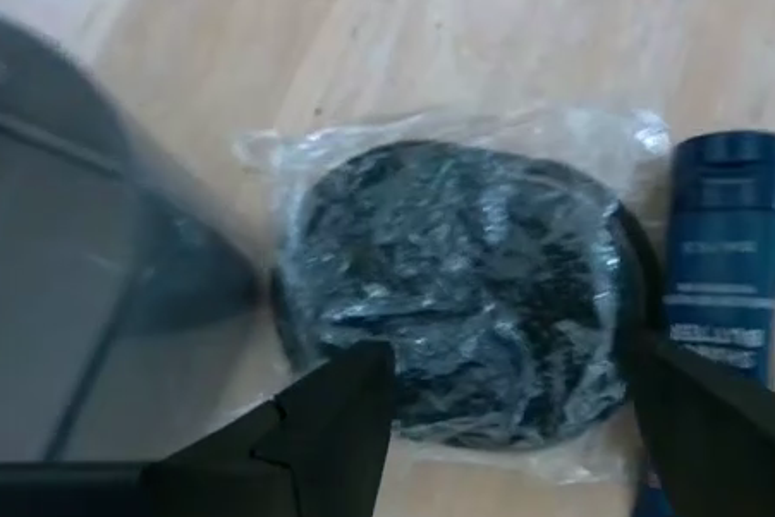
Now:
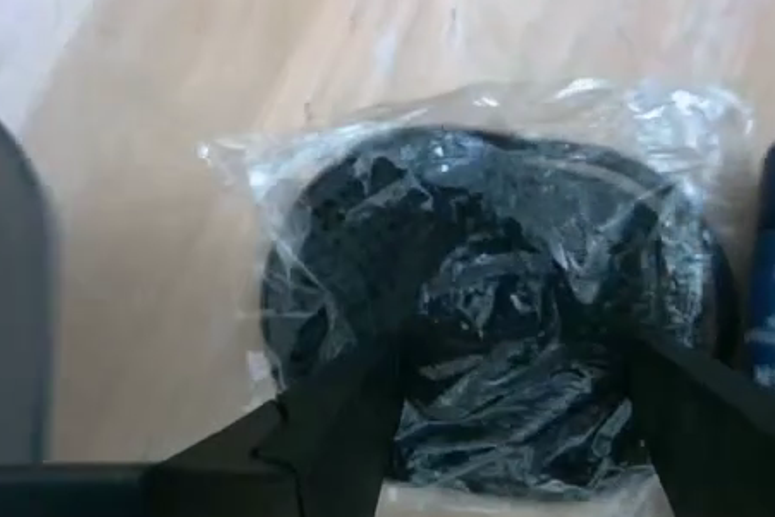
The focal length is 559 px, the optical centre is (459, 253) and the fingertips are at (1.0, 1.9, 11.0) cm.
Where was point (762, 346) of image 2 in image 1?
[674, 307]
